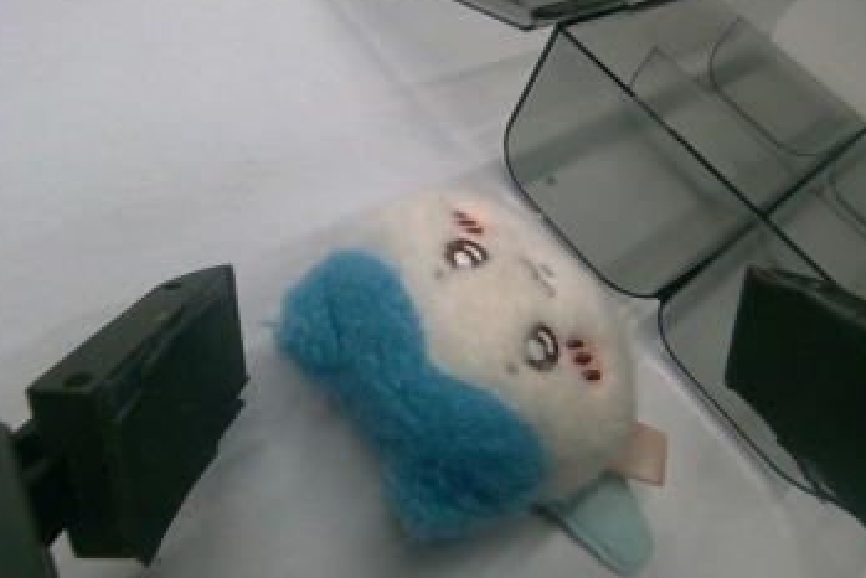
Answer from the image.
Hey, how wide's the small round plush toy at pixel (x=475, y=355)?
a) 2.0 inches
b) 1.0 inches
a

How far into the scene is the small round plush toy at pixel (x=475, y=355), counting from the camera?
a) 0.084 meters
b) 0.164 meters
a

